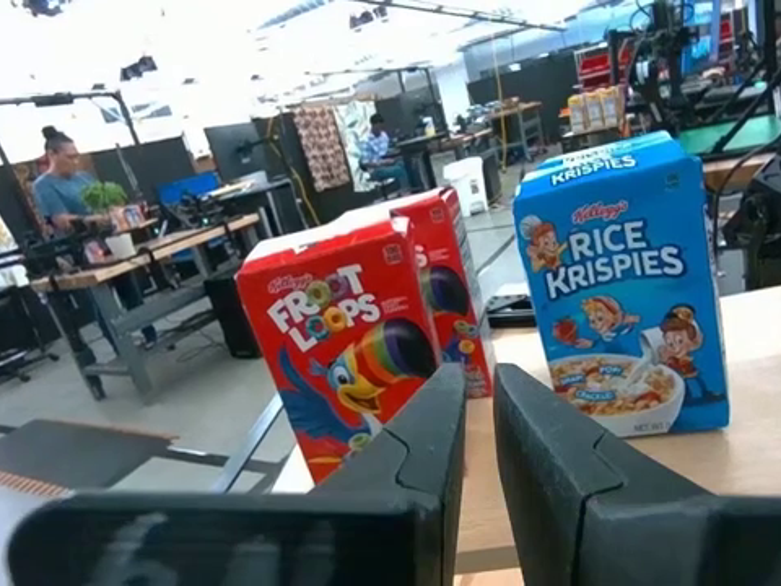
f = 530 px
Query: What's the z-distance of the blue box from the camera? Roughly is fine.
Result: About 219mm
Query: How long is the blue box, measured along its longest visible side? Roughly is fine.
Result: About 128mm
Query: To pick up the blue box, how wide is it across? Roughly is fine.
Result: About 74mm
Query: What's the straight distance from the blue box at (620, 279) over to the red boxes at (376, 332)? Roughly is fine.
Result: About 104mm
